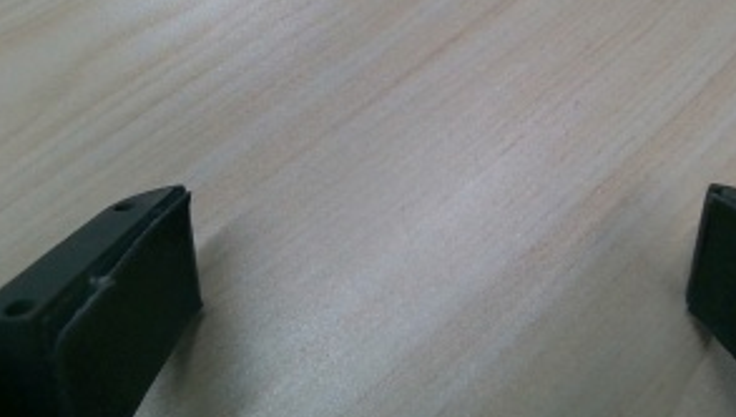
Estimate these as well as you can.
Guess how far the spot at (182,280) is from the lens. Use cm. Reply in plain English.
Answer: 8 centimeters.
What's the distance between the spot at (28,159) and the spot at (162,96) in cm? Reply in plain English.
Answer: They're about 3 centimeters apart.
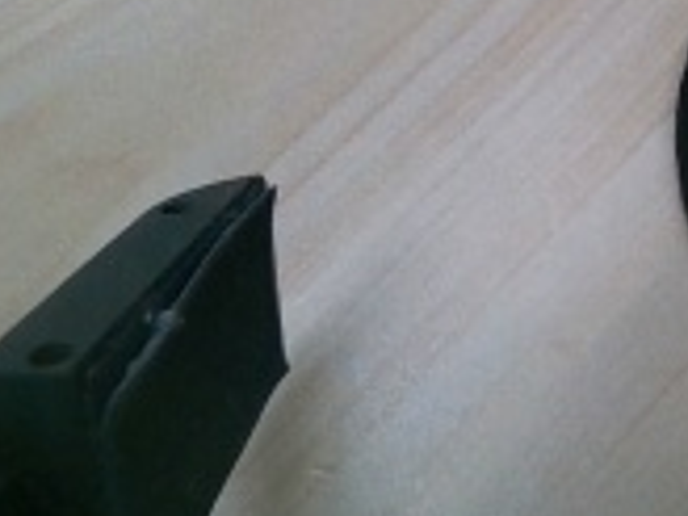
Guess how far the spot at (253,18) is from the lens. Use cm. Reply in plain English.
Answer: 15 centimeters.
What's the distance between the spot at (98,438) and the spot at (371,56) in cm? Reply in plain English.
Answer: They're about 9 centimeters apart.
